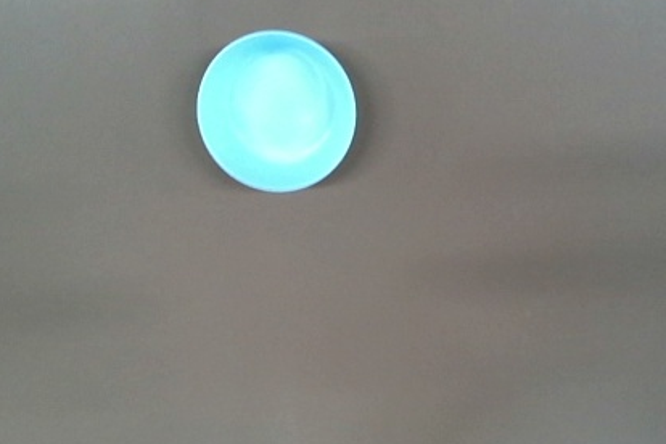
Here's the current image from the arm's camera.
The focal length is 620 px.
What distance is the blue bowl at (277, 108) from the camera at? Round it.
~51 centimeters
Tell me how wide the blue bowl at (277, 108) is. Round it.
~12 centimeters
